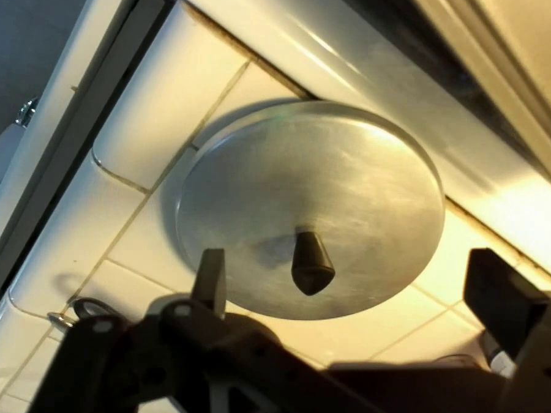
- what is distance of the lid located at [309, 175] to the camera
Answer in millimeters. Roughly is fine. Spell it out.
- two hundred thirty-one millimetres
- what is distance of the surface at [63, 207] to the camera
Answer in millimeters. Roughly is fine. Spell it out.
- two hundred seventy-six millimetres
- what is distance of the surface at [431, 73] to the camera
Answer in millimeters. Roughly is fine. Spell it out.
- two hundred twenty-seven millimetres
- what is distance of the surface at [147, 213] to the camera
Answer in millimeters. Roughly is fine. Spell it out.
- two hundred seventy-four millimetres
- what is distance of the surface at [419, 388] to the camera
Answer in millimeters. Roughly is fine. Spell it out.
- ninety millimetres
